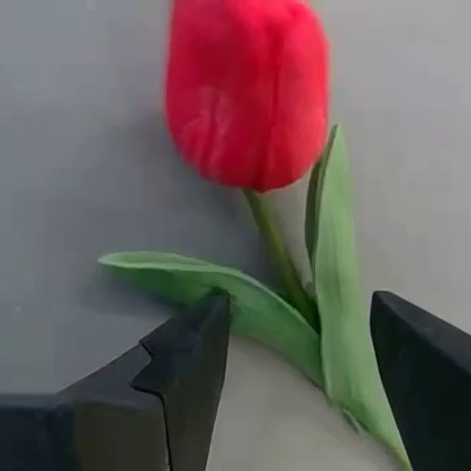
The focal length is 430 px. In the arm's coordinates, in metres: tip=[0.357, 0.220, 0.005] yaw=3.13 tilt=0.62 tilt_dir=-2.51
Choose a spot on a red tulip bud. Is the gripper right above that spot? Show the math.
Red tulip bud: at (246, 90)
Where the gripper would land: (289, 309)
Offset right in the image ≈ -0.025 m
Offset up in the image ≈ 0.049 m
Image right, in the arm's axes = (cos(yaw), sin(yaw)) = (cos(3.13), sin(3.13)) = (-1.000, 0.012)
Image up, in the arm's axes = (-sin(yaw), cos(yaw)) = (-0.012, -1.000)
Move = offset right * image right + offset up * image up = -0.025 * (-1.000, 0.012) + 0.049 * (-0.012, -1.000) = (0.024, -0.049) m
Target = tip + move = (0.357, 0.220) + (0.024, -0.049) = (0.381, 0.171) m
Distance to move = sqrt(0.024^2 + (-0.049)^2) = 0.055 m
Lined up (within 0.02 m)? 0.055 >= 0.02, so no
